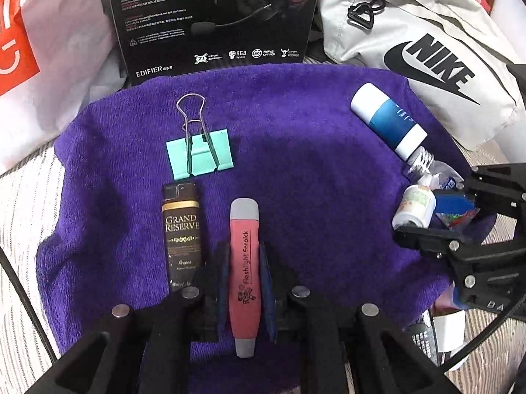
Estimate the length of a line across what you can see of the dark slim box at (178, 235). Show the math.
Physical size ≈ 2.1 cm
Opposite edges: (164, 237), (201, 234)
Size in the image = √((201 − 164)² + (237 − 234)²) = 37 px
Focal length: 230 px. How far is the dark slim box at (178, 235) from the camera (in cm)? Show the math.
Distance from the camera = focal length × physical size / size in the image = 230 × 2.1 / 37 = 13.1 cm
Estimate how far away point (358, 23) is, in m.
0.18
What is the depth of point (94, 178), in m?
0.13
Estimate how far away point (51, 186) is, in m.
0.15
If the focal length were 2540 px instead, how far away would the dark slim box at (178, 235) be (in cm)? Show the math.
Distance from the camera = focal length × physical size / size in the image = 2540 × 2.1 / 37 = 144.2 cm
